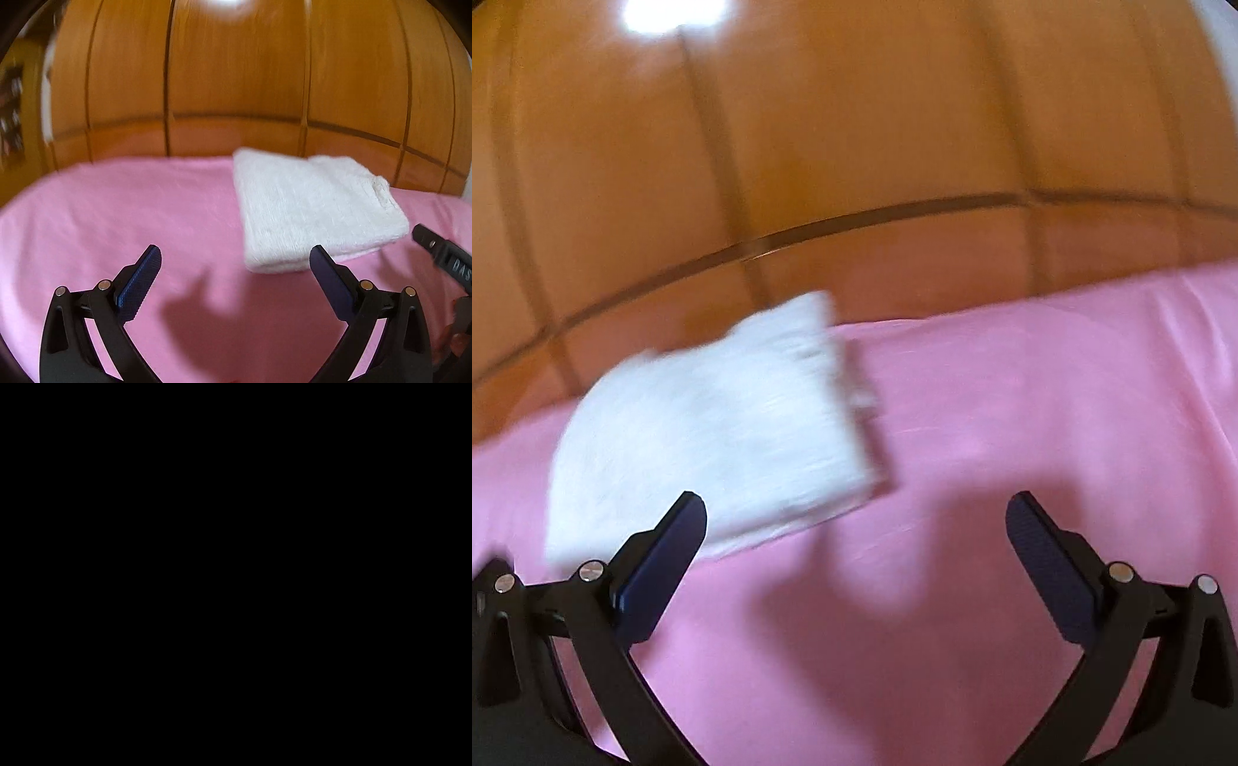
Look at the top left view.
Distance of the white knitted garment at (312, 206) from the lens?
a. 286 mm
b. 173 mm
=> b
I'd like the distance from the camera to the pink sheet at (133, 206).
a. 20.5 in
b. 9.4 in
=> b
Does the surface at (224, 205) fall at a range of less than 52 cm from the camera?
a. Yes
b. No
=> a
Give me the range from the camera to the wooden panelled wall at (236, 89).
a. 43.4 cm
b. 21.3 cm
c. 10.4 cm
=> a
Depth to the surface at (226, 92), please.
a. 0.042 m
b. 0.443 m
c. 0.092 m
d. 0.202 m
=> b
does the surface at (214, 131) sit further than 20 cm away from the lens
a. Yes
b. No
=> a
